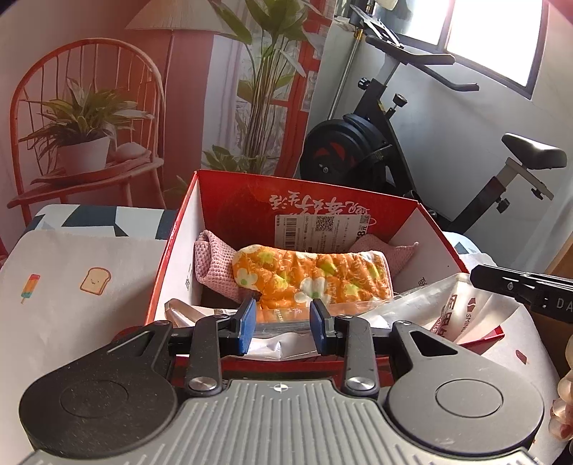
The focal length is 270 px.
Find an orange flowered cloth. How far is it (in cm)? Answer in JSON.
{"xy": [315, 275], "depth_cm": 28.6}
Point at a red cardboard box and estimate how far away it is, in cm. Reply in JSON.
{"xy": [358, 207], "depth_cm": 34.6}
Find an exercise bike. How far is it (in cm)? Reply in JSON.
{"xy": [376, 143], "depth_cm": 96.1}
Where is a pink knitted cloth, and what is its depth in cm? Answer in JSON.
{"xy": [215, 268], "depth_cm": 26.0}
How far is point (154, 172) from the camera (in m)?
0.678
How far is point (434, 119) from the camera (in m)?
0.970
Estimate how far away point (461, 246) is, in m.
0.547
